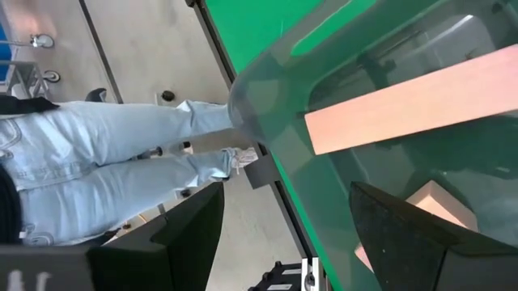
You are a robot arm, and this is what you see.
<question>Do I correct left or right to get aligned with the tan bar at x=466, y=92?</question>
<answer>right</answer>
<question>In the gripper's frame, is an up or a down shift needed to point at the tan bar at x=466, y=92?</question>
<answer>up</answer>
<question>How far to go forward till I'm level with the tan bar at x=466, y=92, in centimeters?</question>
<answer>approx. 4.0 centimeters</answer>
